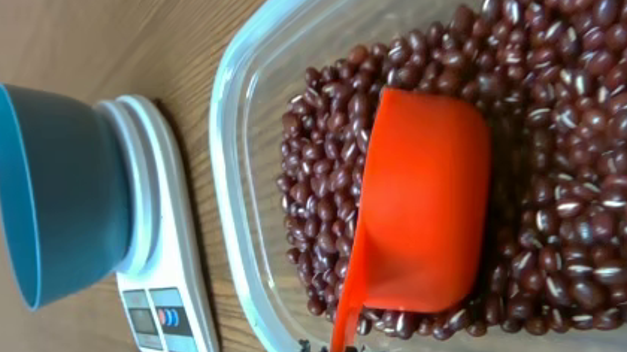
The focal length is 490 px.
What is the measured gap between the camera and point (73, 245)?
329mm

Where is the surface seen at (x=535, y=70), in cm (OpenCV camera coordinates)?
(5.9, -2.8, 12.6)

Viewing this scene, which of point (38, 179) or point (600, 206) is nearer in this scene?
point (600, 206)

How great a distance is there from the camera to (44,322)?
36.98 inches

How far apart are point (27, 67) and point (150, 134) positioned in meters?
0.583

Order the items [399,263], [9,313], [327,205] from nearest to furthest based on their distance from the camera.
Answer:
1. [399,263]
2. [327,205]
3. [9,313]

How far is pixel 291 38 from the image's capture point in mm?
154

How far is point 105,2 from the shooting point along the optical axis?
1.624 feet

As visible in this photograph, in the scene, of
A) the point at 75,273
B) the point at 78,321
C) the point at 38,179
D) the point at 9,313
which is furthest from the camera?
the point at 9,313

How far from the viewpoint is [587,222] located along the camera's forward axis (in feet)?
0.362

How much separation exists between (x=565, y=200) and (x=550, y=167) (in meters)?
0.011

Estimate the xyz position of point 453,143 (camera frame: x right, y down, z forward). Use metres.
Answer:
(0.033, -0.007, 0.111)

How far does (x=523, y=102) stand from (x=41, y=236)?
29.3 centimetres

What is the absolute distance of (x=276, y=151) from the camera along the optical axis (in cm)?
18.3

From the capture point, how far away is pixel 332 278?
16.0cm

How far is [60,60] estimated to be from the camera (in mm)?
652

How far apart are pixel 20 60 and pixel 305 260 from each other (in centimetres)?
88.2

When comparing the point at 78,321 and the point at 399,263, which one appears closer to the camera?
the point at 399,263

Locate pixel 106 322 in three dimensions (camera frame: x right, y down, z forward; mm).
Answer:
(-250, 180, 599)

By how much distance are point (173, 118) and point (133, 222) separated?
8.6 centimetres

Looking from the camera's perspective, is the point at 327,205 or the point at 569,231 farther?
the point at 327,205

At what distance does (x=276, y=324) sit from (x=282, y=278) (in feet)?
0.058

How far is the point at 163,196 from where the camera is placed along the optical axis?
1.173ft
